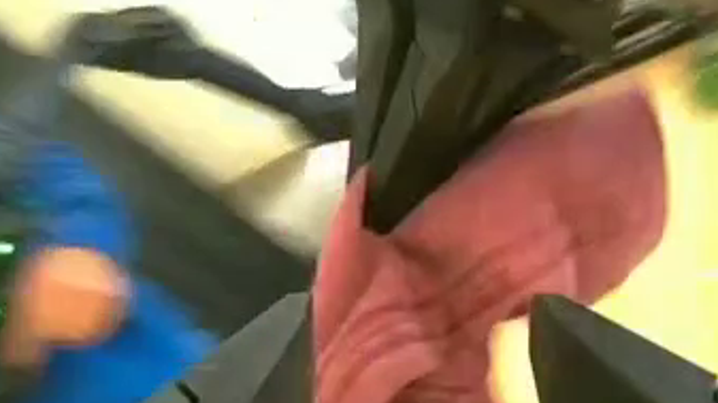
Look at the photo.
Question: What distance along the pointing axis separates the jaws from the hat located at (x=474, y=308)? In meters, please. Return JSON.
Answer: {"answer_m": 0.07}

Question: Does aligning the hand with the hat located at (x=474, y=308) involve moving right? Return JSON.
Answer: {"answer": true}

